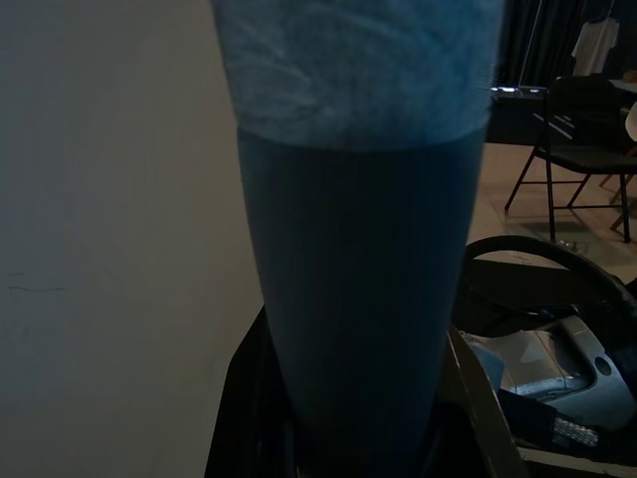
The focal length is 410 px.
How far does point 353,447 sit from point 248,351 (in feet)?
0.080

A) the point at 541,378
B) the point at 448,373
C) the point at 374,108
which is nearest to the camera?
the point at 374,108

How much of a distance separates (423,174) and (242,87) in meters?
0.023

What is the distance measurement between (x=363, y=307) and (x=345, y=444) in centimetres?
2.5

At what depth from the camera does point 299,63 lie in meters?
0.045

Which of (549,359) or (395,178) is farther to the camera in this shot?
(549,359)

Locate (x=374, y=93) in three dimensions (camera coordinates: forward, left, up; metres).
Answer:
(0.046, -0.006, 0.016)

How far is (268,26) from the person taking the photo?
0.043 meters

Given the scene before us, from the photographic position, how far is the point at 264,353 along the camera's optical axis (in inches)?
2.80

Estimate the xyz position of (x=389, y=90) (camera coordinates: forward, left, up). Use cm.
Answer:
(4.6, -0.8, 1.7)

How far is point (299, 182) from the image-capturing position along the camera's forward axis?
5.0cm

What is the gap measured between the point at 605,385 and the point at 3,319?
15.03 inches

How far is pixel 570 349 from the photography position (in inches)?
8.77

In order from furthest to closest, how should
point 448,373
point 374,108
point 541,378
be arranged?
point 541,378 > point 448,373 > point 374,108

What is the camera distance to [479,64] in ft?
0.154

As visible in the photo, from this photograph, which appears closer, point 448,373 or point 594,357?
point 448,373

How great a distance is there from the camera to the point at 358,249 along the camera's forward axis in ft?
0.168

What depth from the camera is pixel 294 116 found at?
0.155 feet

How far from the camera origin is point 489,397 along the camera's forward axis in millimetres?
66

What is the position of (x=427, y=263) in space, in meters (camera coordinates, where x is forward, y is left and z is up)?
(0.053, -0.014, -0.003)

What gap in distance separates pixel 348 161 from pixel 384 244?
1.1 centimetres

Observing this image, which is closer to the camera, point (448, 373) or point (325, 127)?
point (325, 127)

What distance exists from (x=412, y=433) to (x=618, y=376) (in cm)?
20.0
